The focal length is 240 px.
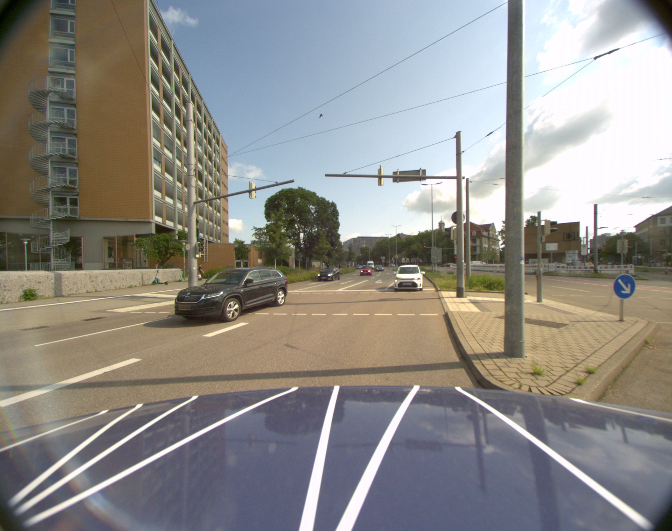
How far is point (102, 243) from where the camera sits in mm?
29824

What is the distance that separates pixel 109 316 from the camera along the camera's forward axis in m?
9.33

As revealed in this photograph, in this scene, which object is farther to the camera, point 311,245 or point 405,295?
point 311,245

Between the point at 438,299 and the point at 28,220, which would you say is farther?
the point at 28,220

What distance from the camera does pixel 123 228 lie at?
1196 inches

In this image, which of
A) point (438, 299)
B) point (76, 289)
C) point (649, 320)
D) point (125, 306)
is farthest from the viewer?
point (76, 289)

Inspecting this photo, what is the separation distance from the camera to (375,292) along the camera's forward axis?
13309 millimetres

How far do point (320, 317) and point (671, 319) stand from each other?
10.1 metres

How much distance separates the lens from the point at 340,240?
192 ft

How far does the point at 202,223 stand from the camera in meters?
50.6

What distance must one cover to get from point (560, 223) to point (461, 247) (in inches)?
881

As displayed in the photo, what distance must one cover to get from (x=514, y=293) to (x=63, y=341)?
16.7 meters

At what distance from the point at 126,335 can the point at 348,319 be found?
20.3 ft

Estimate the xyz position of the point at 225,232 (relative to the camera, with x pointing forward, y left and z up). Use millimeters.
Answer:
(68438, 32300, 10449)

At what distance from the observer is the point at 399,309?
8383 millimetres

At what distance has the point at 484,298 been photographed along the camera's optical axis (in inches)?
403

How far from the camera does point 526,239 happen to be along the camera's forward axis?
132 feet

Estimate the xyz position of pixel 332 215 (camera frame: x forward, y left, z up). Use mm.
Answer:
(51159, 1032, 11454)

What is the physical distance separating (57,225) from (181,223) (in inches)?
548

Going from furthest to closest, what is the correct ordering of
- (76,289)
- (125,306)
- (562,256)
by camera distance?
(562,256)
(76,289)
(125,306)

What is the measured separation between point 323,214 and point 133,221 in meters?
32.3

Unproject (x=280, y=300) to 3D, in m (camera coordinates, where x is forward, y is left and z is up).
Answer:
(9.97, 2.39, -1.35)

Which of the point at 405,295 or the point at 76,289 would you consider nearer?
the point at 405,295
